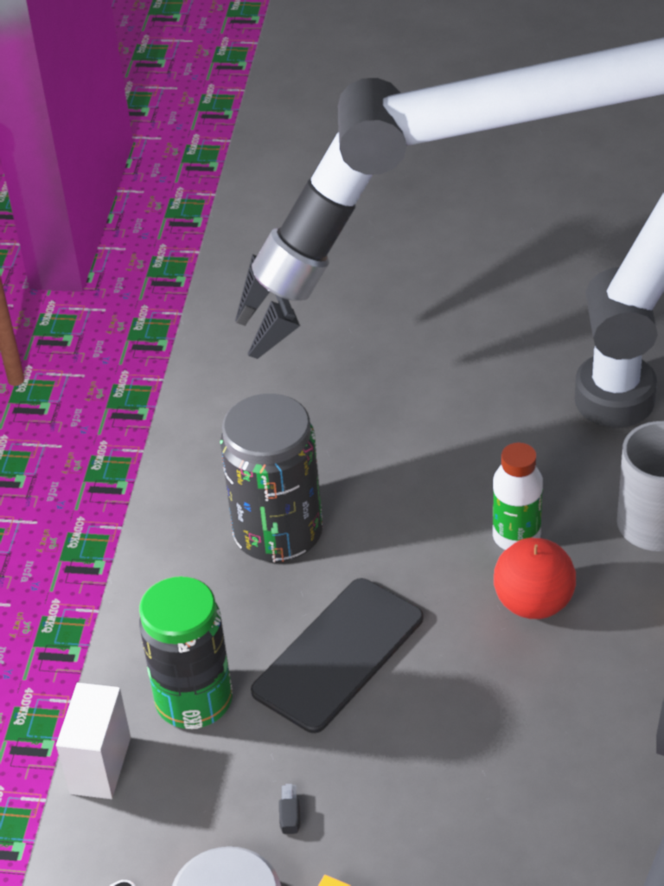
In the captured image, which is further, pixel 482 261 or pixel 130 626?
pixel 482 261

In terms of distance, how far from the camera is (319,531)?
1.70m

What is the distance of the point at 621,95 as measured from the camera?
1.56 metres

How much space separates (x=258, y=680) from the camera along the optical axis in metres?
1.59

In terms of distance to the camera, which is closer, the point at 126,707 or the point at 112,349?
the point at 126,707

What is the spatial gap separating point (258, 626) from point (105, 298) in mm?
1616

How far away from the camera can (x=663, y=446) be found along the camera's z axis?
168.3 centimetres

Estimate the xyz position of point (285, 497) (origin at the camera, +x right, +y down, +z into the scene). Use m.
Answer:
(-0.040, 0.047, 1.631)

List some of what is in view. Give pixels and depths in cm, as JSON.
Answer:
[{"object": "bottle", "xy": [517, 496], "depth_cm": 163.8}, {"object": "plug", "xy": [289, 810], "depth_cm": 149.2}]

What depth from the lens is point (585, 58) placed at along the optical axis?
5.145 feet

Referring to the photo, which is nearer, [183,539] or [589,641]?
[589,641]

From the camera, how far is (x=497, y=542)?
5.564ft

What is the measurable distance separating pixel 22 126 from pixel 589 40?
1060mm

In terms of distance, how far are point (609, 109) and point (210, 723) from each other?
95.3 cm

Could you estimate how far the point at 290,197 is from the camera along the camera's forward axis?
6.792 feet

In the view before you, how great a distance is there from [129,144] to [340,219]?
1.85 m

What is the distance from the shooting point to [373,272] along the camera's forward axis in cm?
197.3

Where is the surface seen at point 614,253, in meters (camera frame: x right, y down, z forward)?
(0.299, -0.201, 1.974)
